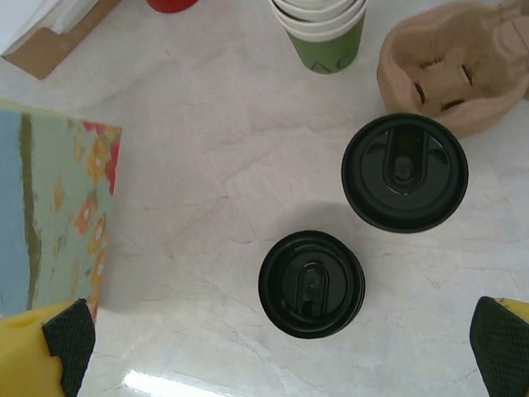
Prompt: Which lies at a greater distance from the gripper's fingertips, the pulp cup carrier at (486, 55) or the takeout coffee at (404, 172)?
Response: The pulp cup carrier

Prompt: Hey, if someone wanted to slide the spare black lid at (311, 283) so it lines up with the gripper, would they push it right or left in the photo?
Response: Left

Prompt: Does a forward translation of 3.6 inches carry the gripper's fingertips past the point level with the spare black lid at (311, 283)?
Response: No

Prompt: In the image, to move the spare black lid at (311, 283) to the pulp cup carrier at (486, 55), is the direction down or up?
Response: Up

